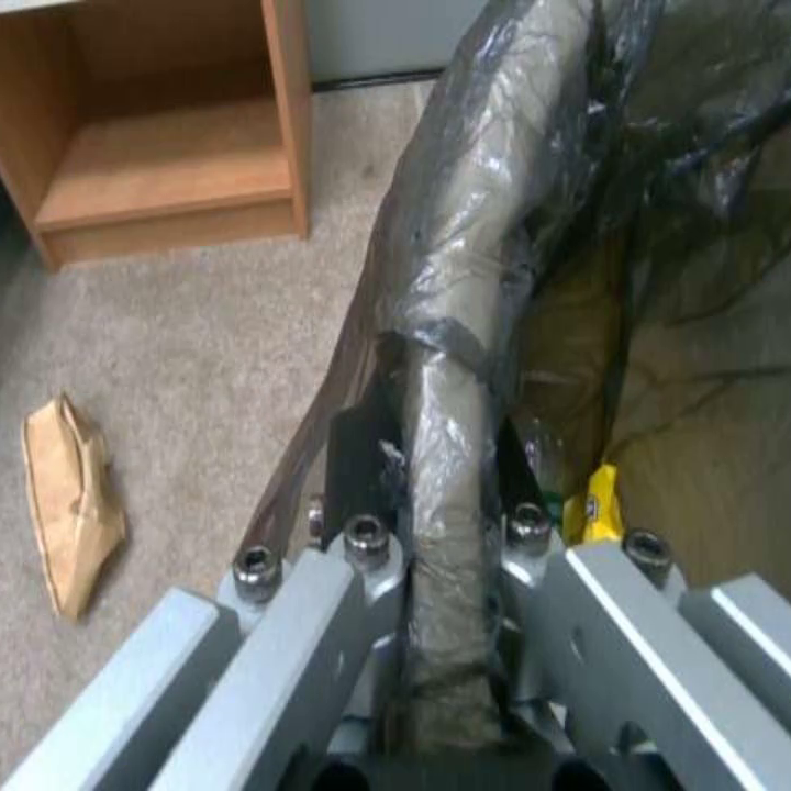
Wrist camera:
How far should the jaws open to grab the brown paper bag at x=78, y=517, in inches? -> 3.2 inches
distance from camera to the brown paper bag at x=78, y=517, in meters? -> 0.537 meters
